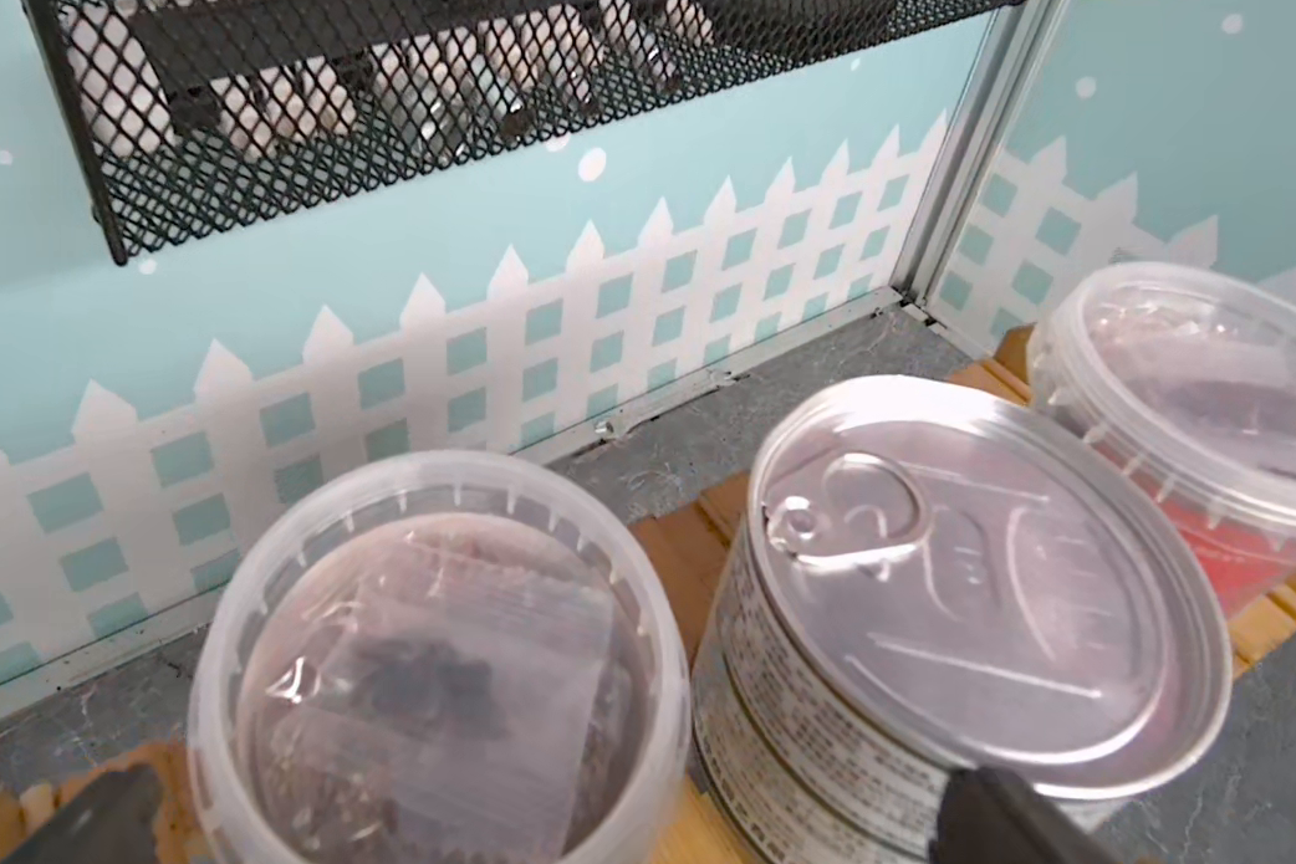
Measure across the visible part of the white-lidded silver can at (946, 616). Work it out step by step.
Actual size ≈ 9.2 cm
Endpoints: (709, 776), (1138, 489)
Size in pixels = √((1138 - 709)² + (776 - 489)²) = 516 px
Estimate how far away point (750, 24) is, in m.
0.291
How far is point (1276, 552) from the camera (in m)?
0.151
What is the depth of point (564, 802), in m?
0.112
